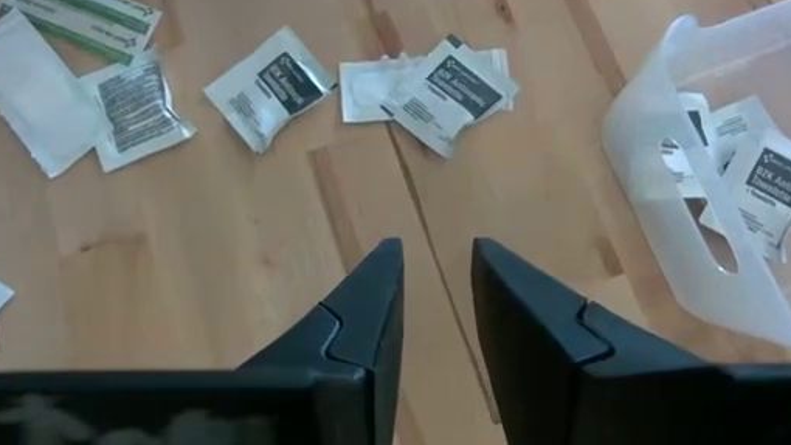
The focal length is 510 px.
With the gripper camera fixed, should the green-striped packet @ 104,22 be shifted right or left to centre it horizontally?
Right
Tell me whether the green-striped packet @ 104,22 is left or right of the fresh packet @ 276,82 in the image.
Left
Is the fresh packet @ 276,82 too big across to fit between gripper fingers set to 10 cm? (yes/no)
No
